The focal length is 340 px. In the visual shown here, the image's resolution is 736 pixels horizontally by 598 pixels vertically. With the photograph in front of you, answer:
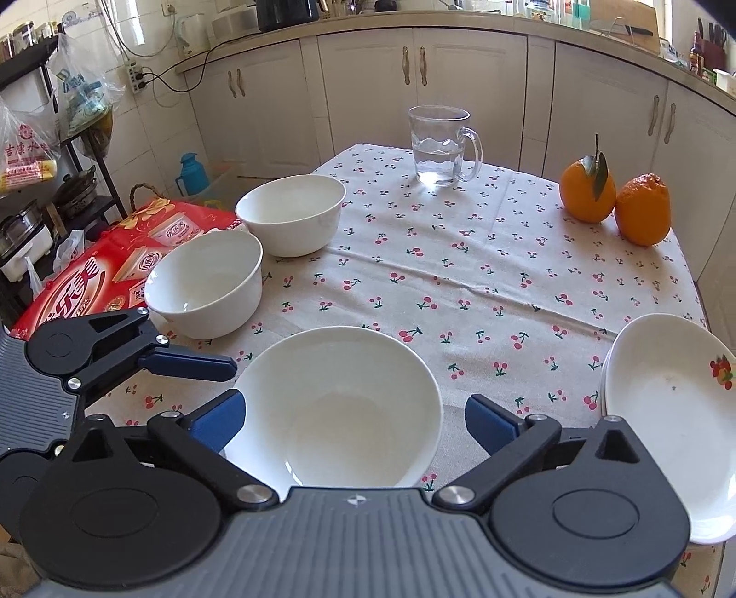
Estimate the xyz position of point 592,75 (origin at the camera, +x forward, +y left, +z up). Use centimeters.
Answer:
(63.9, -70.1, 71.7)

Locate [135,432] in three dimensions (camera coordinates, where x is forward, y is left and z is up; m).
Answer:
(0.079, 0.064, -0.033)

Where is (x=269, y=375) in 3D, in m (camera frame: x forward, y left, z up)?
(0.178, 0.047, -0.031)

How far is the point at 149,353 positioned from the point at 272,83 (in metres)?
1.45

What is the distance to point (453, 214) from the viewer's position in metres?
0.38

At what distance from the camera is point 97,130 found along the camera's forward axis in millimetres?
816

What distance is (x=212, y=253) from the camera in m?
0.30

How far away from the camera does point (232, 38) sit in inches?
44.13

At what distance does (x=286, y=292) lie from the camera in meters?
0.31

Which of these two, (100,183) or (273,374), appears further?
(100,183)

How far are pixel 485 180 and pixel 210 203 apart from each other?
1.19 m

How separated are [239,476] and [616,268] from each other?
0.40 m

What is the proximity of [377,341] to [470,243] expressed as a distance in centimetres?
20.8

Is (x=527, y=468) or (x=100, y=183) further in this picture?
(x=100, y=183)

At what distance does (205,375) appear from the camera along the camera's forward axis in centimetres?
18.8

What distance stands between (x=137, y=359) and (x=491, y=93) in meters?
1.16

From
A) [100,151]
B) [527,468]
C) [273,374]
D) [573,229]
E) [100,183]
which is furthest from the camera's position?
[100,183]

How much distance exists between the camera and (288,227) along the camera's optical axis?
0.947ft

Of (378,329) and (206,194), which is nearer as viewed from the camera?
(378,329)

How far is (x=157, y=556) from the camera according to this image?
0.04 m

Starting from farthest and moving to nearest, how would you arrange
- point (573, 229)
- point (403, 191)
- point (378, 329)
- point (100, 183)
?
point (100, 183) > point (403, 191) > point (573, 229) > point (378, 329)

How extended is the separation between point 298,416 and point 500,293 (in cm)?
20.0

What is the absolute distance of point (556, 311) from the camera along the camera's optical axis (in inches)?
10.37
